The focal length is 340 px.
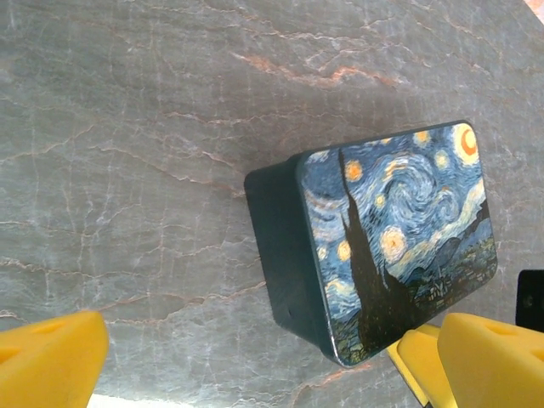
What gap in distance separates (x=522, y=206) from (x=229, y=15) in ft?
1.42

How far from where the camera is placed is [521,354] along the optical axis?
2.64 inches

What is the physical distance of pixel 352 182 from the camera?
0.20 meters

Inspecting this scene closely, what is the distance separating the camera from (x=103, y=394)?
19.7cm

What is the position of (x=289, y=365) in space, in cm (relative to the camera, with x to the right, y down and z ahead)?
(1.7, 12.4, 25.8)

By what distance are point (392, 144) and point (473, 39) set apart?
0.29m

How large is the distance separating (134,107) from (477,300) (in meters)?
0.40

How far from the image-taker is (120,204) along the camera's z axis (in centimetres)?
20.6

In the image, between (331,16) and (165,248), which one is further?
(331,16)

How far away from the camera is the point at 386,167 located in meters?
0.21

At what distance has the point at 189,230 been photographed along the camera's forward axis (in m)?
0.23

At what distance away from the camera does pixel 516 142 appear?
0.43 meters

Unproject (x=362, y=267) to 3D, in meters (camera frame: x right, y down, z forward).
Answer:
(0.056, 0.037, 0.198)

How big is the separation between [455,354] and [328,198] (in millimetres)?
111

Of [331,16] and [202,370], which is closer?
[202,370]

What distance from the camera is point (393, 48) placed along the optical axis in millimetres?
328

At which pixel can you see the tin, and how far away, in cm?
(391, 239), 21.0 cm

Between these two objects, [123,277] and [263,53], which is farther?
[263,53]
